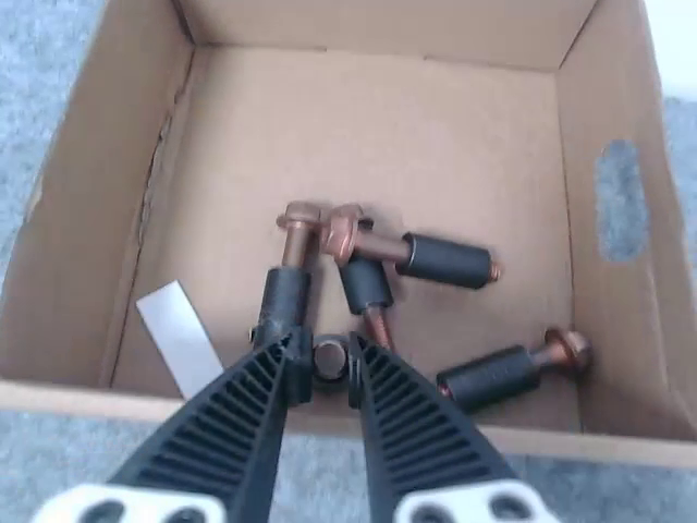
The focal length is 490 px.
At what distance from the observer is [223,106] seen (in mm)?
234

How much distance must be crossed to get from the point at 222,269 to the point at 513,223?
0.13 meters

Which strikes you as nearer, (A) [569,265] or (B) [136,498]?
(B) [136,498]

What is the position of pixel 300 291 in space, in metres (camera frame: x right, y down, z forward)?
(-0.022, 0.011, 0.187)

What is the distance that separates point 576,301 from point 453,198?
6.8 centimetres

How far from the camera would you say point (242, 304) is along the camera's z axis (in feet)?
0.66

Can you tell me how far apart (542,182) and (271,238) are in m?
0.13

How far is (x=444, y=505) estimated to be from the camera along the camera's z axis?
74mm

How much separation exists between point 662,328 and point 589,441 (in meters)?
0.05

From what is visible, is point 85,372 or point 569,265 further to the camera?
point 569,265

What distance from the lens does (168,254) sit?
0.681ft

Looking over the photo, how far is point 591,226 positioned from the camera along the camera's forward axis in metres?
0.21

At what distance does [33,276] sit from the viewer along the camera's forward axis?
14.4cm

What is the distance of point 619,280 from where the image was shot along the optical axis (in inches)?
7.12

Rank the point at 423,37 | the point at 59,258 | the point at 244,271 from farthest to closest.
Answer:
1. the point at 423,37
2. the point at 244,271
3. the point at 59,258

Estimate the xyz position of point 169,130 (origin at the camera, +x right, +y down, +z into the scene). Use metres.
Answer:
(-0.084, -0.059, 0.220)

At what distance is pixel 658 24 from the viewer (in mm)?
232

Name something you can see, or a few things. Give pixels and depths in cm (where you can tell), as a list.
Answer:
- cardboard box (615, 327): 17.7 cm
- sleeved bolt (330, 364)
